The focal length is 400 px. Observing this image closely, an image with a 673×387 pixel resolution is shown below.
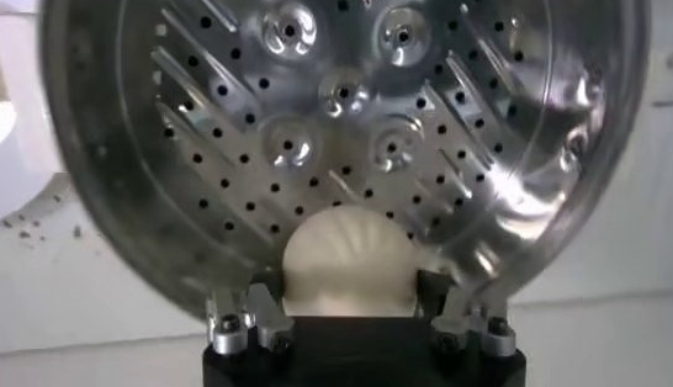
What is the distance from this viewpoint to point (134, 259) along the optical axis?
214mm

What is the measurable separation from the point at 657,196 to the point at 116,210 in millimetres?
577

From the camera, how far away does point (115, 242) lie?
8.19 inches

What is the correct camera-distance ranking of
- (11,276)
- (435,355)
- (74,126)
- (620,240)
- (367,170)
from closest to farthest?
(435,355) < (74,126) < (367,170) < (11,276) < (620,240)

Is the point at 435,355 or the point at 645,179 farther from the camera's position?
the point at 645,179

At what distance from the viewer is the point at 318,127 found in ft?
0.875

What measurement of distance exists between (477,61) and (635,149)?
32.3 centimetres

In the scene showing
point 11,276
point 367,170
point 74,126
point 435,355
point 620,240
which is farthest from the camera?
point 620,240

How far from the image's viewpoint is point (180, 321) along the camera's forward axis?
0.488 metres

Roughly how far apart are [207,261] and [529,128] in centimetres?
23.1

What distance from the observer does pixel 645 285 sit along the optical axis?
0.544 meters

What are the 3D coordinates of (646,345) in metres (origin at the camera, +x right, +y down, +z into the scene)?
(0.358, 0.175, 0.472)

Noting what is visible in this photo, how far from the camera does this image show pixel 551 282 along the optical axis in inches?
20.77

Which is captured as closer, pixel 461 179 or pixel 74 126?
pixel 74 126

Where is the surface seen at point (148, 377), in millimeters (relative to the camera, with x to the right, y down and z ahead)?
(-204, 199, 436)

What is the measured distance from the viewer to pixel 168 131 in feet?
0.846

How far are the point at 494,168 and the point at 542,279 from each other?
31.2 centimetres

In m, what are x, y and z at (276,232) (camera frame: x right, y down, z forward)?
(-0.044, 0.028, 0.295)

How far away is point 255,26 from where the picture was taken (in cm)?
24.0

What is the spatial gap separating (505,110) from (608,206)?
12.32 inches

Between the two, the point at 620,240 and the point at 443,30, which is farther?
the point at 620,240

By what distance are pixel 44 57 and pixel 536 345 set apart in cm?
52.8

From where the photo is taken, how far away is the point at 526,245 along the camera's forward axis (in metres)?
0.248
